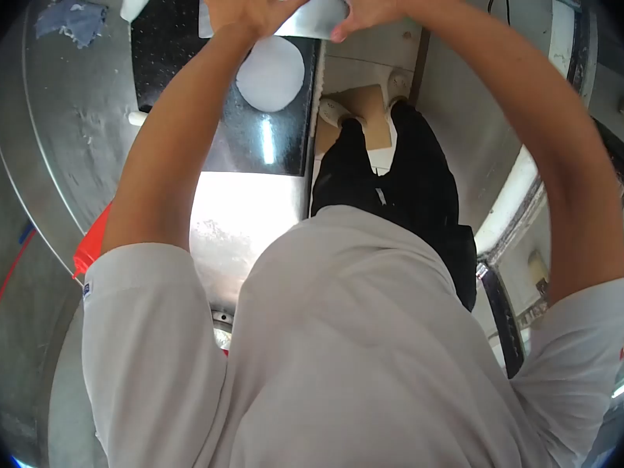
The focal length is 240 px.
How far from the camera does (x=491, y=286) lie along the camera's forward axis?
53.1cm

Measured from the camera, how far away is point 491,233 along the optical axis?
50.9 cm

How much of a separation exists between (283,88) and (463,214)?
58.3 centimetres

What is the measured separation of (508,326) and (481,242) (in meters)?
0.244

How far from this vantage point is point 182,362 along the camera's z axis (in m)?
0.110

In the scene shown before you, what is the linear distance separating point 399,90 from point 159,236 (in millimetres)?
1208

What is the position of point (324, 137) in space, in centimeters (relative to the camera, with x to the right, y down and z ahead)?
(7.7, -57.8, 135.2)

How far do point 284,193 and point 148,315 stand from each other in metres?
0.568

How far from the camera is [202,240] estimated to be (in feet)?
1.881

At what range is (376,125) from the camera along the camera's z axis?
1.171 m

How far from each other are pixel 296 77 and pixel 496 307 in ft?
2.325

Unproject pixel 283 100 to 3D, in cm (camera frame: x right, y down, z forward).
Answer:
(-4.3, -20.0, 31.7)

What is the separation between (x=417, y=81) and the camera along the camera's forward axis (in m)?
0.902

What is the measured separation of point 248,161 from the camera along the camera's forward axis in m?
0.387

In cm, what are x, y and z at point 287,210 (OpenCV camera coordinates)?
(-6.3, -6.2, 62.0)

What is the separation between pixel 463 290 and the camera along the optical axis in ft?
1.120

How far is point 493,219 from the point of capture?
1.593 ft
